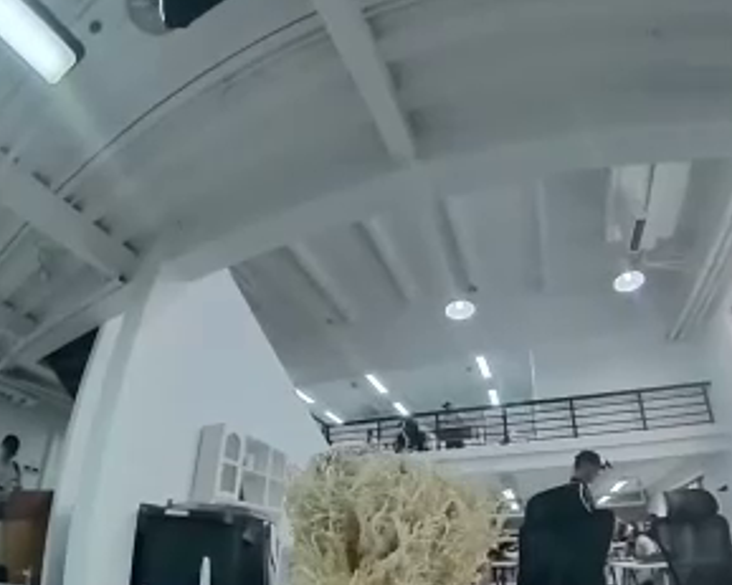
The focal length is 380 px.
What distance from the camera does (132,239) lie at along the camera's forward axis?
2.39 meters

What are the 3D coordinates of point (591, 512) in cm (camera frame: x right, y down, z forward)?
(91.1, 82.4, 119.0)

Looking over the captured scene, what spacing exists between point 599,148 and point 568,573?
1.74m

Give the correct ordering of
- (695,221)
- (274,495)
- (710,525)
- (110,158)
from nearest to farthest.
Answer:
(710,525)
(110,158)
(274,495)
(695,221)

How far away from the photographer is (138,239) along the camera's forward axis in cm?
238.6

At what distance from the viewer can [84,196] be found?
2.09 meters

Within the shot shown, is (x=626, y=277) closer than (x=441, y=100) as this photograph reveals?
No

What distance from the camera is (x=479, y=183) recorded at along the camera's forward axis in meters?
1.68

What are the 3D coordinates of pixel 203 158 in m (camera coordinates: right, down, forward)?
(-0.797, -0.697, 1.943)

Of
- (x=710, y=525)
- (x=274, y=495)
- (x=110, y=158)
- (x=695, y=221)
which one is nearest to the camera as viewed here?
(x=710, y=525)

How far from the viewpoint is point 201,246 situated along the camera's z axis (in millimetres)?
2070

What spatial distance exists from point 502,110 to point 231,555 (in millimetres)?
2317

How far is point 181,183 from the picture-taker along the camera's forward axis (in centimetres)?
206.7

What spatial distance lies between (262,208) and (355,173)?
1.663 ft

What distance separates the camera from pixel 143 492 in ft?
5.13

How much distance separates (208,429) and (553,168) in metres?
3.13

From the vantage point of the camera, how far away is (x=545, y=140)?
1.48m

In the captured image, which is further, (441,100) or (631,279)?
(631,279)

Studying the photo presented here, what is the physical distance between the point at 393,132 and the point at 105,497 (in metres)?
2.00

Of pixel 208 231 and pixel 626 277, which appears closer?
pixel 208 231

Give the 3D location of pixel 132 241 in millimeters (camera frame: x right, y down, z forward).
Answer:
(-1490, -397, 2410)

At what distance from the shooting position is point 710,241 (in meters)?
4.33

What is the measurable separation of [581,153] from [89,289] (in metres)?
3.00
